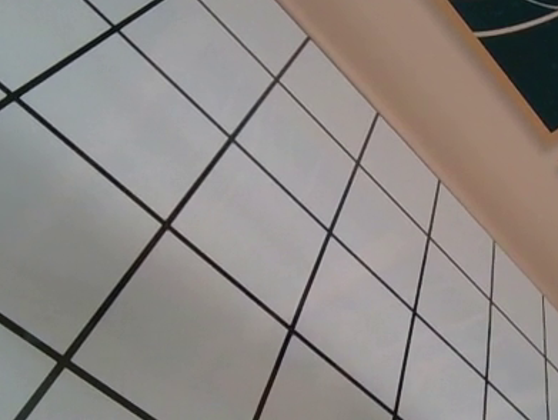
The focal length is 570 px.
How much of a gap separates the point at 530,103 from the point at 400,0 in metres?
0.165

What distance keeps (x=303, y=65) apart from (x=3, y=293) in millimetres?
346

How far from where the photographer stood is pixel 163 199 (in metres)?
0.339

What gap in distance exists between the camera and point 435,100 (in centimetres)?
58.4

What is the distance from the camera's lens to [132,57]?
0.383 metres

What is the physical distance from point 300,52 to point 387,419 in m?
0.333

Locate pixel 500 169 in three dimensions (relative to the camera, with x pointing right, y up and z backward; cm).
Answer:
(24.3, 4.5, -60.3)

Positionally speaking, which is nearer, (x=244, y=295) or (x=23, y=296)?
(x=23, y=296)

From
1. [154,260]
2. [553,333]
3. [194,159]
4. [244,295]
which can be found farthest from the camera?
[553,333]

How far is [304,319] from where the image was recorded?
36.4cm

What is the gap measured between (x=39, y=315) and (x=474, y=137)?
475 mm

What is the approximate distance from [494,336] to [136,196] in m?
0.363

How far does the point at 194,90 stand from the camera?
1.335 ft

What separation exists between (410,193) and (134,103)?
28.0 centimetres

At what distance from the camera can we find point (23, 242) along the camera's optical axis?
27.3 centimetres

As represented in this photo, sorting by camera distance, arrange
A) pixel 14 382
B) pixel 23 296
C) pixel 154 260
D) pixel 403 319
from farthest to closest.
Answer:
pixel 403 319, pixel 154 260, pixel 23 296, pixel 14 382

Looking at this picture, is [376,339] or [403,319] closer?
[376,339]

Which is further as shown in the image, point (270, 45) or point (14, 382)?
point (270, 45)

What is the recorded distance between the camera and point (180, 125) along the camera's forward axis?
381 mm

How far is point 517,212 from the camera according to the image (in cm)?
62.4

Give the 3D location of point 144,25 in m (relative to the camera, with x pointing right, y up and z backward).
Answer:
(-0.090, 0.124, -0.407)

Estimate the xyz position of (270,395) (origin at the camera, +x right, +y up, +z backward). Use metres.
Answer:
(-0.005, -0.105, -0.316)

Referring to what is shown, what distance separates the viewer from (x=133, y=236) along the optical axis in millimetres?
313
